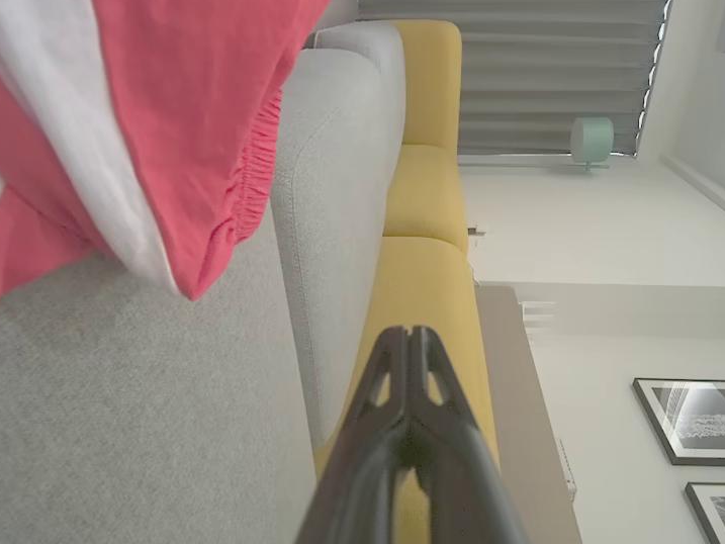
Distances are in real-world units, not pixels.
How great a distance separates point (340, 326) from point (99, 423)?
66.9 centimetres

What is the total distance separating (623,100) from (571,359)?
7.817 feet

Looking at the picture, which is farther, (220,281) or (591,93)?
(591,93)

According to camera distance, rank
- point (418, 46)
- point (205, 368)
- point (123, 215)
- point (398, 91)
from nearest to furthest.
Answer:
1. point (123, 215)
2. point (205, 368)
3. point (398, 91)
4. point (418, 46)

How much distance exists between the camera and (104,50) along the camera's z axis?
0.131 meters

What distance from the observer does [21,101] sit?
0.120 metres

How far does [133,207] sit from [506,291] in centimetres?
203.6

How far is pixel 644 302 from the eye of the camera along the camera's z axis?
6.853ft

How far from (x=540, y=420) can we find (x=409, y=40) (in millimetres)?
2125

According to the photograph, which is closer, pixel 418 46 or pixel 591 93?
pixel 418 46

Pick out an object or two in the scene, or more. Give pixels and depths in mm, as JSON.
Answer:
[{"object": "shorts", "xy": [183, 66], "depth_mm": 146}]

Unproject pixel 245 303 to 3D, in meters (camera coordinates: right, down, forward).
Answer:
(-0.078, 0.022, 0.340)

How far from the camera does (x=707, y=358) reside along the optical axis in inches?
79.21

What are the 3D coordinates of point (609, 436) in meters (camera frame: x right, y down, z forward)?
(0.890, 0.593, 1.684)

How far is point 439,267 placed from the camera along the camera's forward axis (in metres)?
1.611

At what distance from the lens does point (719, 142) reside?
3.003 metres

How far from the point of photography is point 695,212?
2716 millimetres

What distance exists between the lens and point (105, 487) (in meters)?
0.196
